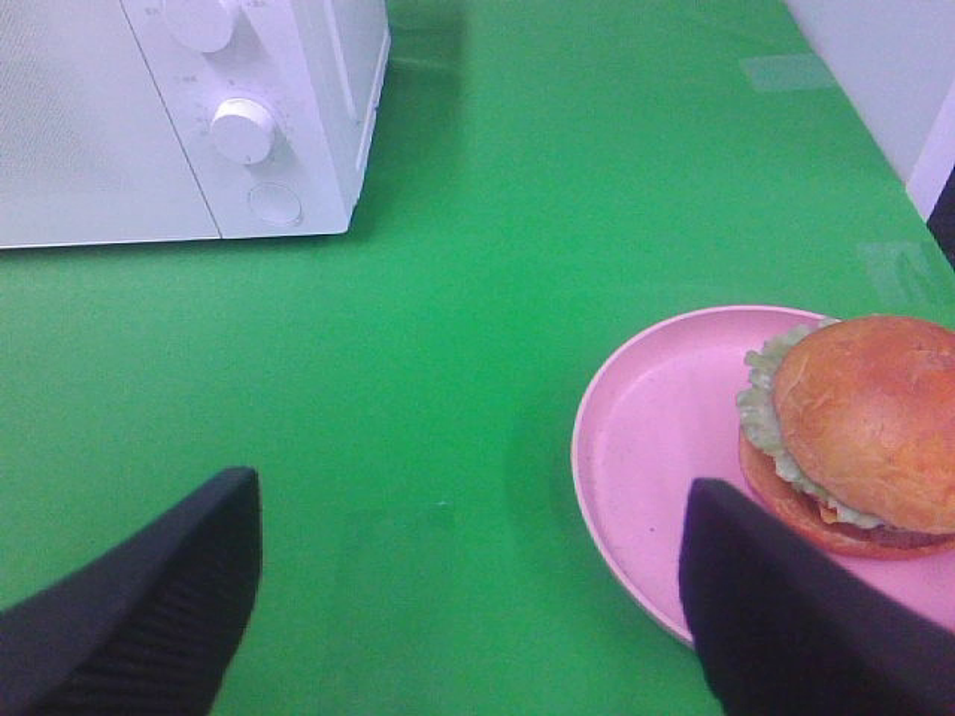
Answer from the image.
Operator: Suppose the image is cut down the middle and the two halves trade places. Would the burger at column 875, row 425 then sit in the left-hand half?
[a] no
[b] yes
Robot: b
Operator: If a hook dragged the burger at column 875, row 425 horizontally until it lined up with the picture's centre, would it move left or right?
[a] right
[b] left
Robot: b
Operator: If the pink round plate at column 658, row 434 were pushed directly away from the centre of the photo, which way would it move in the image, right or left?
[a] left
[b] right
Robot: b
